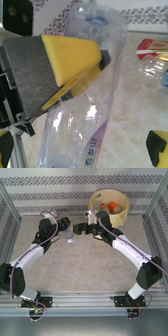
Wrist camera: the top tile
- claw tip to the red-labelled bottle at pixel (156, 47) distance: 16.2 inches
